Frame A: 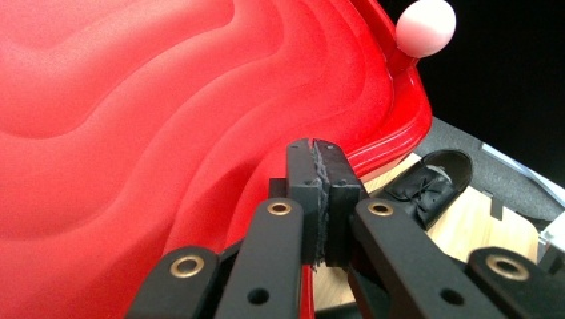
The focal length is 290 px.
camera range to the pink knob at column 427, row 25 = 16 cm
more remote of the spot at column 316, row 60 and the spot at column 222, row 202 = the spot at column 316, row 60
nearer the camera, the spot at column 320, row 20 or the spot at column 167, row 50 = the spot at column 167, row 50
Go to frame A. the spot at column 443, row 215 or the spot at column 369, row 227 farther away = the spot at column 443, row 215
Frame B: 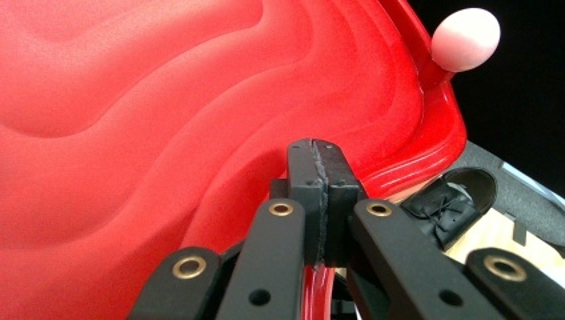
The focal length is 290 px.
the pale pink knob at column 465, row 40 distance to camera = 15 cm
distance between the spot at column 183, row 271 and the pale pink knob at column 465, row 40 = 17 cm
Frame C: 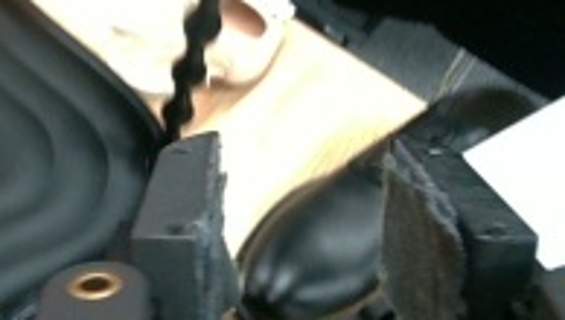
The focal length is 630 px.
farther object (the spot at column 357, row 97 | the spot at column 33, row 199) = the spot at column 357, row 97
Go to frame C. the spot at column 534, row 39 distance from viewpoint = 128 cm
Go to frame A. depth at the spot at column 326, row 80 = 16 cm
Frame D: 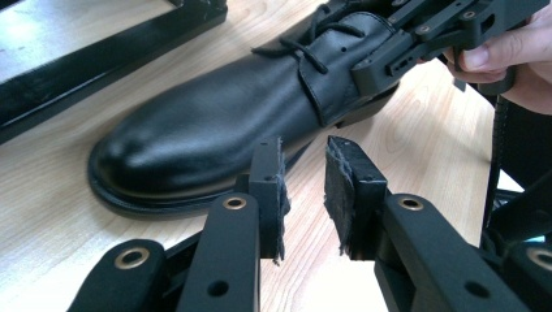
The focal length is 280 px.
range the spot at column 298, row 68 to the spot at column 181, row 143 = 8 cm
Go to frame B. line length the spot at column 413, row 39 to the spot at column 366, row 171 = 10 cm
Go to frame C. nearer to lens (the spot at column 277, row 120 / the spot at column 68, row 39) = the spot at column 68, row 39
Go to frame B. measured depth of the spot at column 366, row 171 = 13 cm
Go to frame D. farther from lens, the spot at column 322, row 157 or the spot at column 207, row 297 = the spot at column 322, row 157
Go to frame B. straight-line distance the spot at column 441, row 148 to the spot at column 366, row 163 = 4 cm
